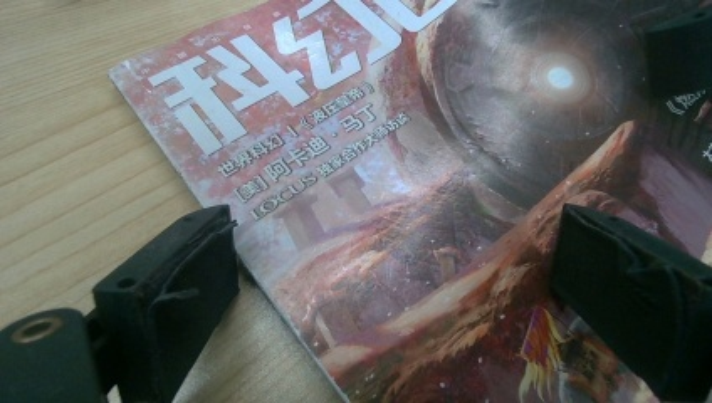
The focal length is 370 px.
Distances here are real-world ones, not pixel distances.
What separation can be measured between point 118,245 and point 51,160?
41mm

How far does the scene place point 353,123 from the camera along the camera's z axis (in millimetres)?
122

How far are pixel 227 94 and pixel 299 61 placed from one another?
2.9cm

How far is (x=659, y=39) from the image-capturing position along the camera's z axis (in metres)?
0.115

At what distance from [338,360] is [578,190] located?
8.2cm

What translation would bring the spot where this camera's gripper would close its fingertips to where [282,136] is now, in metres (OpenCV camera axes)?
(-0.033, -0.028, 0.004)

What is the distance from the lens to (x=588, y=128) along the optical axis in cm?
11.6

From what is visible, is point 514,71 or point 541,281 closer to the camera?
point 541,281

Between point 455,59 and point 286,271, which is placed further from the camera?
point 455,59

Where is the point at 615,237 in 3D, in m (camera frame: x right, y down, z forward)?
(0.050, 0.007, 0.069)

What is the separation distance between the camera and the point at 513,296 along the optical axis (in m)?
0.091

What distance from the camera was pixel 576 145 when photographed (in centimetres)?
11.2

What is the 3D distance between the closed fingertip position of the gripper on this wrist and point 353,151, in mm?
26

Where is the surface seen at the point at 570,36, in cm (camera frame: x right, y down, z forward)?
(8.1, -6.3, 13.7)

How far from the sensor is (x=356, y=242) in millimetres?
103

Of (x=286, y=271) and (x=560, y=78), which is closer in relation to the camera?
(x=286, y=271)

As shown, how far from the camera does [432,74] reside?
0.129 metres

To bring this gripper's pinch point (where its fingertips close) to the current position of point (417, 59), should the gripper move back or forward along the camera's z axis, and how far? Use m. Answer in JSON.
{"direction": "forward", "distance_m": 0.022}

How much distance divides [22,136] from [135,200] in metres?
0.048

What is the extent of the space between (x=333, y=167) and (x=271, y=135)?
0.076ft

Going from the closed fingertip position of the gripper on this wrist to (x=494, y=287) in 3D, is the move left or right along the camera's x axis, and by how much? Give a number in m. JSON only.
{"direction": "right", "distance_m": 0.025}

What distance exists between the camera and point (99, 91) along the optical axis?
0.131 meters

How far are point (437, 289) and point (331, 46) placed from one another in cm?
9.8

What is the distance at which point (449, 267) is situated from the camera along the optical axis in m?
0.092

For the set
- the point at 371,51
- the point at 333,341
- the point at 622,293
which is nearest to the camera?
the point at 622,293

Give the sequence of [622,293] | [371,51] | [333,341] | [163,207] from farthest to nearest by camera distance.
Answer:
[371,51] > [163,207] > [333,341] > [622,293]

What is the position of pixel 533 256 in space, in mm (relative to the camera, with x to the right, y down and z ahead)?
(46, 14, 95)
